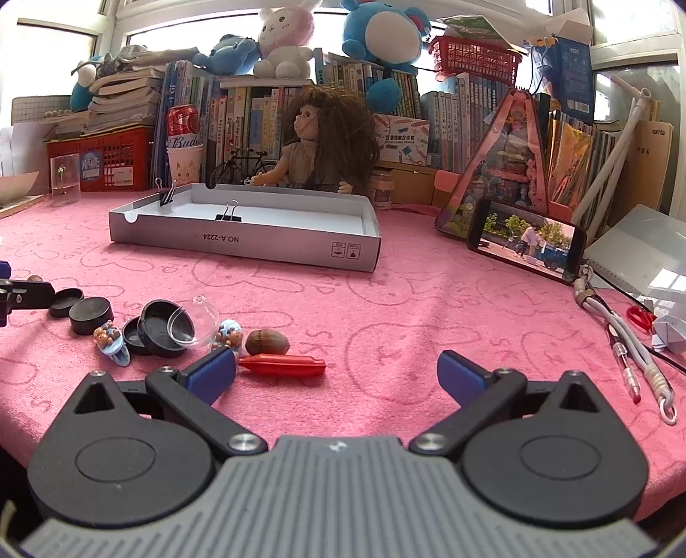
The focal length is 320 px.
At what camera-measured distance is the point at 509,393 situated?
72mm

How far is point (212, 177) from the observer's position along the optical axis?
64.2 cm

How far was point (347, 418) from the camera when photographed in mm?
140

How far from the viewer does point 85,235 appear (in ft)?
1.03

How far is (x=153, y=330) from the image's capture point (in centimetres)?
15.3

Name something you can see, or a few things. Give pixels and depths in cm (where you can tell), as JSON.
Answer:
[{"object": "phone", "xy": [525, 247], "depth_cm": 37.7}, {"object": "clear dome", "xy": [200, 320]}, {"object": "red pointed cap", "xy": [283, 365], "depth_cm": 15.8}]

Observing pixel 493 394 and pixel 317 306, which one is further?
pixel 317 306

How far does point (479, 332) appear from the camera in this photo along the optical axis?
22.4cm

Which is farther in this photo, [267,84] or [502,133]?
[267,84]

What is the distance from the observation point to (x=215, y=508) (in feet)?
0.12

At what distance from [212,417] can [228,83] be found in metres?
0.71

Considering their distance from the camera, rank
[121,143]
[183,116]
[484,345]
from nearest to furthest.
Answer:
1. [484,345]
2. [183,116]
3. [121,143]

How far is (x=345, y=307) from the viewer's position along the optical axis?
240mm

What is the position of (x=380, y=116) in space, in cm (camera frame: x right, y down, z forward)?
(8.3, -31.3, 58.4)

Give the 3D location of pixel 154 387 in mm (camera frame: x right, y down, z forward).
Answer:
(-50, 31, 72)

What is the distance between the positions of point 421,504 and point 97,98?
2.924 ft

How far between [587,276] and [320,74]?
0.62 m

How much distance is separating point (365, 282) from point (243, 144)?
1.683ft
